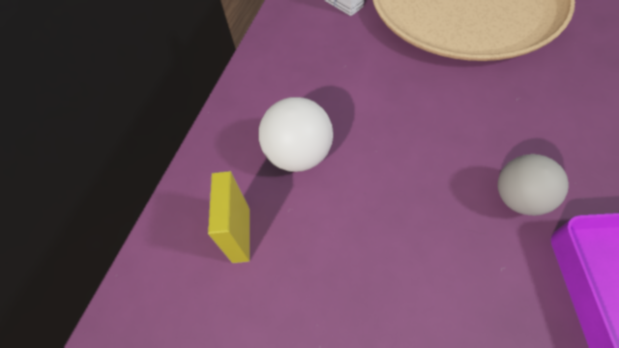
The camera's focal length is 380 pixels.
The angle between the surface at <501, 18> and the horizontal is 0°.
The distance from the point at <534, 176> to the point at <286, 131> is 167 millimetres.
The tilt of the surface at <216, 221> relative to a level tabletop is 0°.
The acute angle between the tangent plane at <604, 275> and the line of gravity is 90°.
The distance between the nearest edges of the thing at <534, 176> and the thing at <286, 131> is 123 millimetres.
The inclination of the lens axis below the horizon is 60°.
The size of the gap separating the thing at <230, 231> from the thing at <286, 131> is 34 millimetres.
